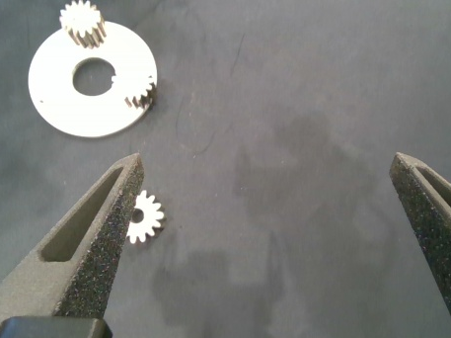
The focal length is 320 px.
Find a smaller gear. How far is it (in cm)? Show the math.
Position in the image: (139, 88)
Edges: (121, 91), (155, 91)
Apparent size = 155 - 121 = 34 px
Physical size ≈ 3.4 cm
Depth = focal length * physical size / apparent size = 320 * 3.4 / 34 = 32.0 cm
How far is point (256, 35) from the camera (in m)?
0.39
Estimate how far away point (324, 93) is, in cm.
38.3
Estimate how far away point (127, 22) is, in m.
0.38
